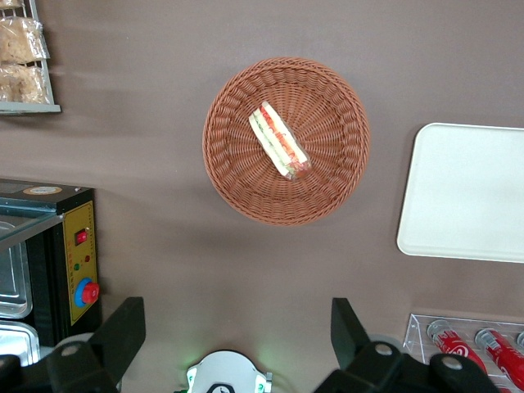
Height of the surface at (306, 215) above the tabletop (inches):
1.8
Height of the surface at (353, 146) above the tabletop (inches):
1.5
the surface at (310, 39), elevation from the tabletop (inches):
0.0
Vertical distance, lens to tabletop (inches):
24.3
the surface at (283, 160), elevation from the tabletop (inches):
4.0
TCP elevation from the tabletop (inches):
18.6
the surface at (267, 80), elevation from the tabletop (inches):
1.0
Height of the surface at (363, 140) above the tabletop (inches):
2.2
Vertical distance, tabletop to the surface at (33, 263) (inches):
5.1
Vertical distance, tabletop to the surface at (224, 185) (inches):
1.8
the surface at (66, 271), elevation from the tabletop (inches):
4.5
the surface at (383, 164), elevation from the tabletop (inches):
0.0
